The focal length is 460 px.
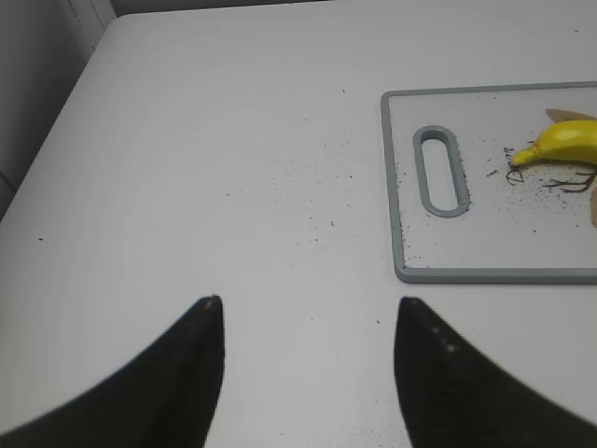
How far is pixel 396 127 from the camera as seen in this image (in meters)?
0.464

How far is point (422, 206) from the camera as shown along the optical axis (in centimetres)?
40.0

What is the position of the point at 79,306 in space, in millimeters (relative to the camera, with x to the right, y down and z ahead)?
(-182, 79, 379)

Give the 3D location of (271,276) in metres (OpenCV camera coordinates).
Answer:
(-0.024, 0.055, 0.377)

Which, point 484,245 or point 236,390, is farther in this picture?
point 484,245

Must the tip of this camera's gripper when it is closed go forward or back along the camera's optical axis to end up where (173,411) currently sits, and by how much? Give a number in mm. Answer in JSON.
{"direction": "back", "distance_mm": 40}

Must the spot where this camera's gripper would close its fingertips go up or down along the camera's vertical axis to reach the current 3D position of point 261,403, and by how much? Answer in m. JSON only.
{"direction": "down", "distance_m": 0.101}

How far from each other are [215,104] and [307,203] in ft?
0.600

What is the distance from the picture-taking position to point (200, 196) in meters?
0.438

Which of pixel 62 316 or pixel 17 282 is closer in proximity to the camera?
pixel 62 316

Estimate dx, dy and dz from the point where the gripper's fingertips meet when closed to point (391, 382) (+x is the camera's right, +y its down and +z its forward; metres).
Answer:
(0.060, 0.086, 0.198)

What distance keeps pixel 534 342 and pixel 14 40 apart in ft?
1.913

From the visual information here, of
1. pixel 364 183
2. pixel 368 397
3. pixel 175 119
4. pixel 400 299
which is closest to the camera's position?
pixel 368 397

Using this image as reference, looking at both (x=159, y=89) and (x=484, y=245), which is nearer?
(x=484, y=245)

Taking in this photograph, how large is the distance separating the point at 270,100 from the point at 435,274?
0.273 metres

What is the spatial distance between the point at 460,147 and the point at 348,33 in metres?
0.233

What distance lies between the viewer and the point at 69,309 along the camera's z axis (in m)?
0.378

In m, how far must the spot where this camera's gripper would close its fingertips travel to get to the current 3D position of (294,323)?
0.237

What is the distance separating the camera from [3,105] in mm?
479

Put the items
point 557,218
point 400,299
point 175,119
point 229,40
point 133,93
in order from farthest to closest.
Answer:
point 229,40
point 133,93
point 175,119
point 557,218
point 400,299

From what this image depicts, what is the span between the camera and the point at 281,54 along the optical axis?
0.565 metres

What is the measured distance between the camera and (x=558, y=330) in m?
0.329

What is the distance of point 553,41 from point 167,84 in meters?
0.449

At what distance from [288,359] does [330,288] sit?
0.065 metres

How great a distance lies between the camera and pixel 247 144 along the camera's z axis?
0.475 meters

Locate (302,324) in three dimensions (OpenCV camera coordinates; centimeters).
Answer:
(0.1, 8.7, 34.9)

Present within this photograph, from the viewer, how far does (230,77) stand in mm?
546
